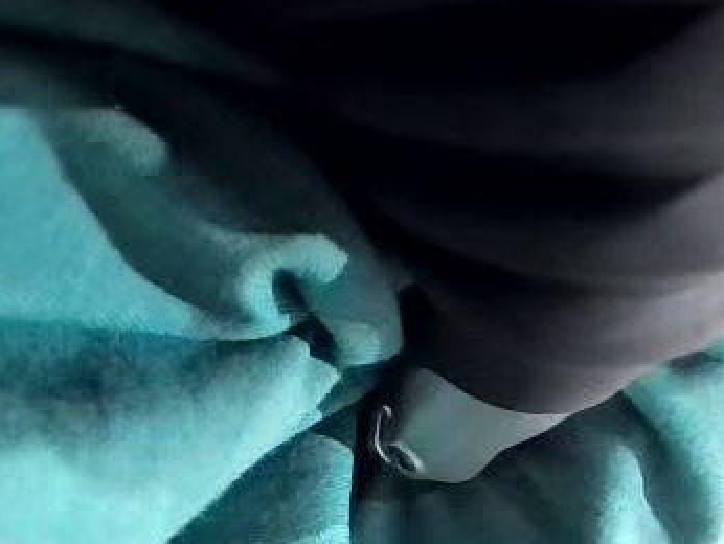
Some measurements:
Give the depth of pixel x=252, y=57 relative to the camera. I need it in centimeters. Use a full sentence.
Pixel x=252, y=57 is at a depth of 6.4 cm.
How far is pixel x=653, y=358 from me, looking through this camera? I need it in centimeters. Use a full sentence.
The distance from the camera to pixel x=653, y=358 is 7.2 cm.
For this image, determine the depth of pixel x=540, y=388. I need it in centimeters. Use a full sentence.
Relative to the camera, pixel x=540, y=388 sits at a depth of 7.5 cm.
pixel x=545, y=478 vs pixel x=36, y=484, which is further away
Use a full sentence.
From the camera's viewpoint, the farther of pixel x=545, y=478 and pixel x=36, y=484 is pixel x=545, y=478.
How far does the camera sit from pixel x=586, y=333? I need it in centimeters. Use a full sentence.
From the viewpoint of this photo, pixel x=586, y=333 is 6.8 cm away.
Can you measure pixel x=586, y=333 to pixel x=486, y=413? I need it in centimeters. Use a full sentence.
The actual distance between pixel x=586, y=333 and pixel x=486, y=413 is close to 1.8 cm.
